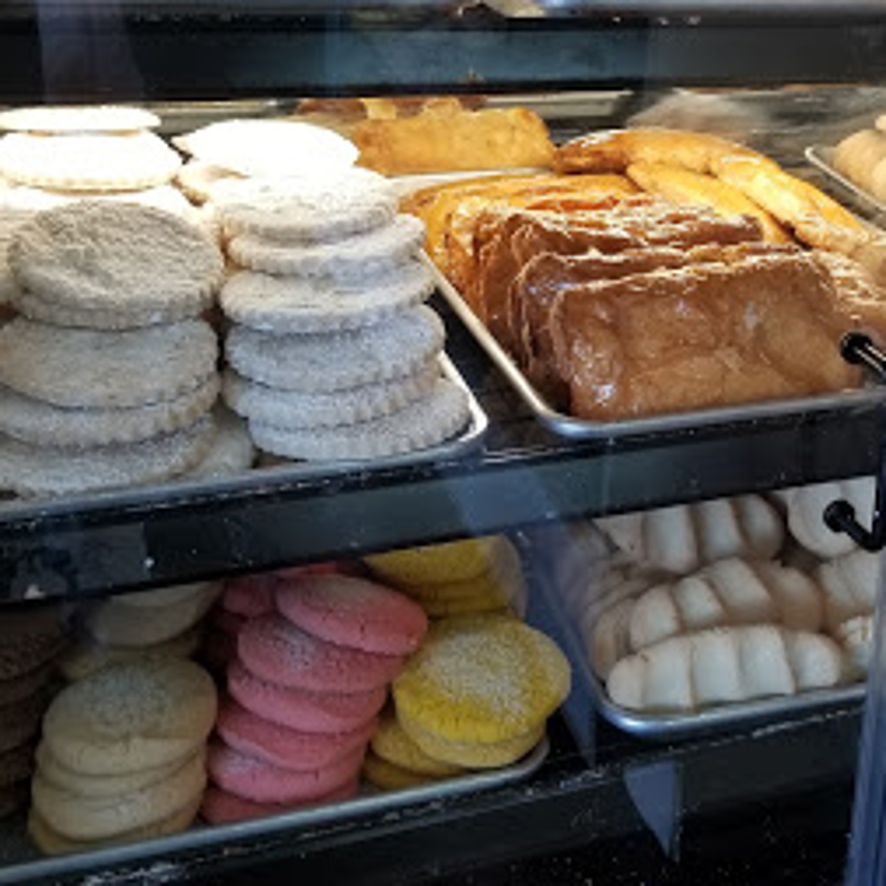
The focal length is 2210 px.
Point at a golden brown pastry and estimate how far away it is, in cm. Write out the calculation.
Pixel: (646, 152)
Opposite edges: (558, 152), (747, 148)
Apparent span = √((747 − 558)² + (152 − 148)²) = 189 px
Actual span ≈ 11.1 cm
Depth = focal length × actual span ÷ apparent span = 2210 × 11.1 ÷ 189 = 129.8 cm
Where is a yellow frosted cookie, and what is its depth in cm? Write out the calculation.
Pixel: (481, 691)
Opposite edges: (400, 719), (562, 656)
Apparent span = √((562 − 400)² + (719 − 656)²) = 174 px
Actual span ≈ 8.7 cm
Depth = focal length × actual span ÷ apparent span = 2210 × 8.7 ÷ 174 = 110.5 cm
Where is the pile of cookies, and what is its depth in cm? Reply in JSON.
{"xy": [796, 593], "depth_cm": 121.8}
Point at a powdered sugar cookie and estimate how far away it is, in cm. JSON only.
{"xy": [92, 418], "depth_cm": 98.6}
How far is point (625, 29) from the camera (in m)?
1.014
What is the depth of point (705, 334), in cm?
109.5
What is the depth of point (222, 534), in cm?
98.9
